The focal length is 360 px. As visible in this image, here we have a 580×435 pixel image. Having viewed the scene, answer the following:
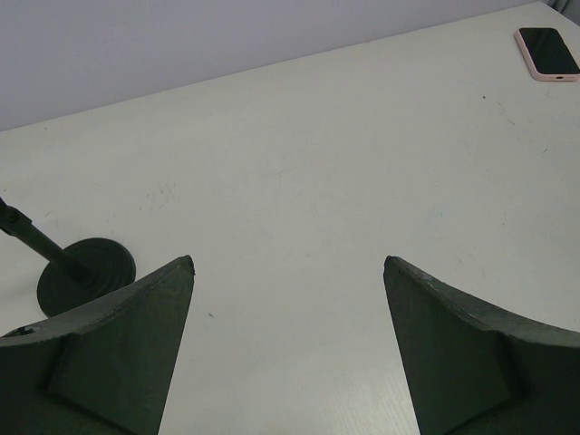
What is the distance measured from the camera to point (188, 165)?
0.529m

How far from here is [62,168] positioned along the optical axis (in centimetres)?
53.6

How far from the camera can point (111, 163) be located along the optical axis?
537 mm

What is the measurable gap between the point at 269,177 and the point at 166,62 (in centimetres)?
27.7

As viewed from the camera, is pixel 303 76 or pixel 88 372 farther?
pixel 303 76

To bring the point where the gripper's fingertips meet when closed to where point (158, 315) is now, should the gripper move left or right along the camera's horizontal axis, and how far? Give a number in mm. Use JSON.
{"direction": "left", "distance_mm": 41}

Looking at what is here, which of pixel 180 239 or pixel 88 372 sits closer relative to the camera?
pixel 88 372

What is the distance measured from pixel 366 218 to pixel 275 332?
0.187 meters

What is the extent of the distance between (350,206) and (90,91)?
46.8 cm

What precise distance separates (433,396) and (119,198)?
0.500m

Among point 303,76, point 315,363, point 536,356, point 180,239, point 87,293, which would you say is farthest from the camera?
point 303,76

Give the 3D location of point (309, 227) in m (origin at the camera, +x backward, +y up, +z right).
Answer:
(-0.463, -0.006, 0.022)

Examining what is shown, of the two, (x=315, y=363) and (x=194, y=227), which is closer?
(x=315, y=363)

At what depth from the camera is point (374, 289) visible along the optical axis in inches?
16.33

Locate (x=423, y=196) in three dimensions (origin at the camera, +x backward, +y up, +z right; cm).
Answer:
(-48.2, 3.7, 17.9)

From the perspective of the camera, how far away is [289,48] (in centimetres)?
64.1

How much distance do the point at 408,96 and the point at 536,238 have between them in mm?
298

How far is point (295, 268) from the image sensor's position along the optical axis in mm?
433

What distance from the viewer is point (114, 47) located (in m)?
0.540

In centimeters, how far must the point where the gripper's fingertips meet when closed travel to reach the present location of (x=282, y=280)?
28.0

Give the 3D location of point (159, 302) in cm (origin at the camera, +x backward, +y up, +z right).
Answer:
(-11.3, -2.5, -4.3)

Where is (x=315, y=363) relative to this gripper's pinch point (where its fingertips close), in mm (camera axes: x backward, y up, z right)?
(-224, -131, 26)

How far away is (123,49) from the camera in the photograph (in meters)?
0.547

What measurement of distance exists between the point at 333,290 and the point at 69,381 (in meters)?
0.363

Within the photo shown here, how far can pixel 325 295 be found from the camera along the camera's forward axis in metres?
0.413

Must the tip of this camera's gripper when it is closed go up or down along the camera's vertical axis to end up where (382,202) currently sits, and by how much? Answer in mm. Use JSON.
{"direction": "up", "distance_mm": 45}

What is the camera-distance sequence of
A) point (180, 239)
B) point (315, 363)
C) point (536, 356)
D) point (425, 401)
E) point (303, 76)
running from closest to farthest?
point (536, 356) → point (425, 401) → point (315, 363) → point (180, 239) → point (303, 76)
